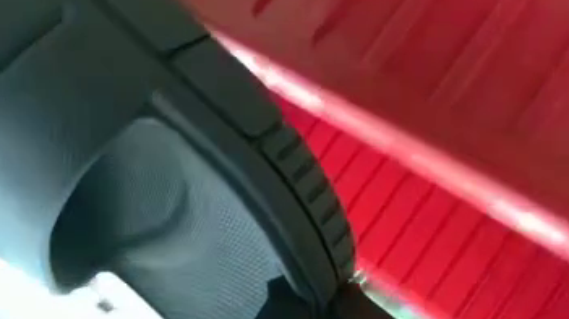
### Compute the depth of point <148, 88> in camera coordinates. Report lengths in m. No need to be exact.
0.10 meters

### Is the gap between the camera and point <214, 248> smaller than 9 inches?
Yes

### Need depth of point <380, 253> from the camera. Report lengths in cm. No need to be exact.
57 centimeters

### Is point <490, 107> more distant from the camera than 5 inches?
Yes

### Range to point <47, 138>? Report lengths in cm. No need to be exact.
9 centimeters

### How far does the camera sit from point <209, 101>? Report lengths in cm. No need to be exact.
10 centimeters

